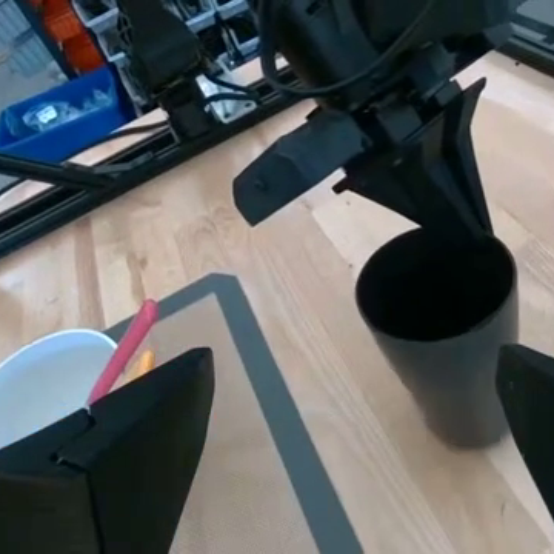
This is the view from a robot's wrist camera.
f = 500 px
the dark cup, width
In cm, please. Roughly is fine. Number only.
7
Depth estimate for the dark cup, please. In cm, please. Roughly is fine. Number only.
29
